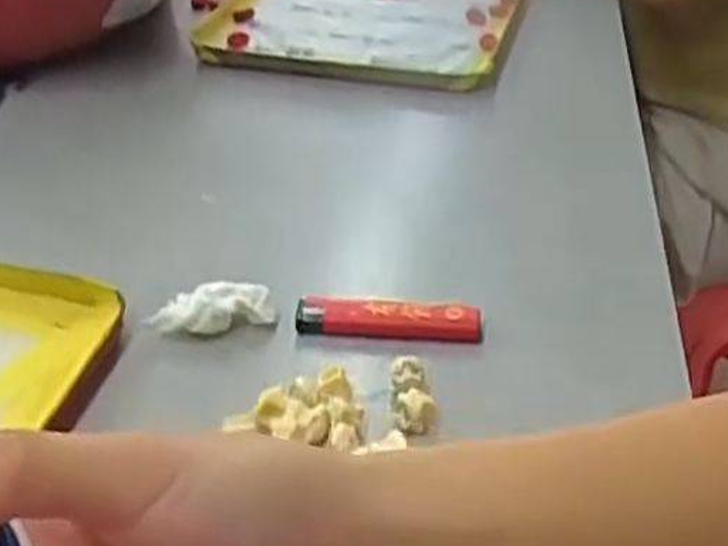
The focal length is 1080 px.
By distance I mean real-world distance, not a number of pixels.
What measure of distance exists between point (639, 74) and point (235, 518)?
77.8 cm

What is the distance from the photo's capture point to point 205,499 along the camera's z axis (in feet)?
0.830

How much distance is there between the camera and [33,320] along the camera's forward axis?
461 mm

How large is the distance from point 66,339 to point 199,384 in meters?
0.059

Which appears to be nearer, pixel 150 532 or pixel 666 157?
pixel 150 532

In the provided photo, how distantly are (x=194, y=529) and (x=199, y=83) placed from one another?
482 millimetres

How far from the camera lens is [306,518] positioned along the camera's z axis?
26.2cm

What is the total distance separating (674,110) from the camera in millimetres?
959

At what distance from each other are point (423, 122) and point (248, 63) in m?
0.124

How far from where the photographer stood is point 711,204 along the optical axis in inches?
36.68

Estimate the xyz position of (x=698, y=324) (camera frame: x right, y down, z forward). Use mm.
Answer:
(326, 51, 1051)

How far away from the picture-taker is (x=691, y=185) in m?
0.956

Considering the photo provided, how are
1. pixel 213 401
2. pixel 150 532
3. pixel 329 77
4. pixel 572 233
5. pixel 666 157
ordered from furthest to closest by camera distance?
pixel 666 157
pixel 572 233
pixel 329 77
pixel 213 401
pixel 150 532

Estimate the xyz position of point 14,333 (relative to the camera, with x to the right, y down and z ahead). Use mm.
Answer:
(-146, 25, 455)

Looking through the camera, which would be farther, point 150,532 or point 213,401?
point 213,401

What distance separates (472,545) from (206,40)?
0.503m

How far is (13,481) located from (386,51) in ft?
1.708

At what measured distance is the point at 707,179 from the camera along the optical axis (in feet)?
3.164

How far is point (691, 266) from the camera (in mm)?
961

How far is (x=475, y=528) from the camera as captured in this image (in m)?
0.287

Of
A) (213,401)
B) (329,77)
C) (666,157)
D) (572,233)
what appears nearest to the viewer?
(213,401)

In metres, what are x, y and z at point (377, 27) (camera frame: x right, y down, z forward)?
(0.009, -0.168, 0.745)

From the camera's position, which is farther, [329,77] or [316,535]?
[329,77]
